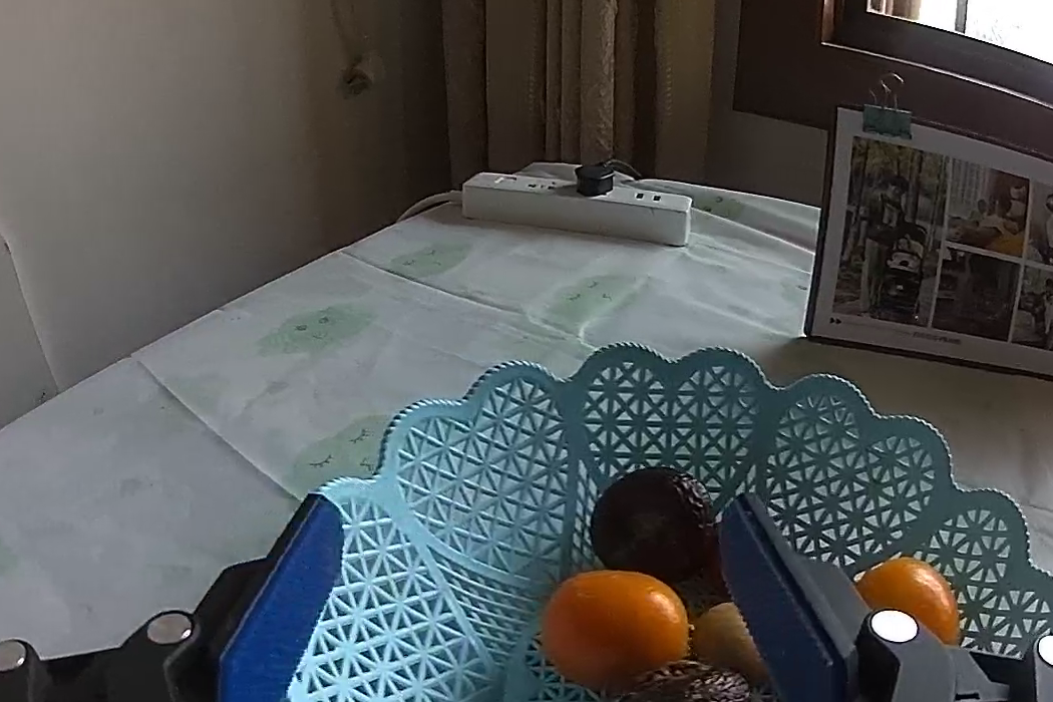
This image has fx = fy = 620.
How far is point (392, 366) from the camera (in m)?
0.318
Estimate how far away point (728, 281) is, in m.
0.413
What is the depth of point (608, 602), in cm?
15.5
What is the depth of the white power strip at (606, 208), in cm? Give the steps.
Physical size ≈ 18.8 cm
Endpoints: (462, 189), (689, 219)
Apparent size = √((689 - 462)² + (219 - 189)²) = 229 px
Depth = focal length · physical size / apparent size = 620 · 18.8 / 229 = 50.9 cm
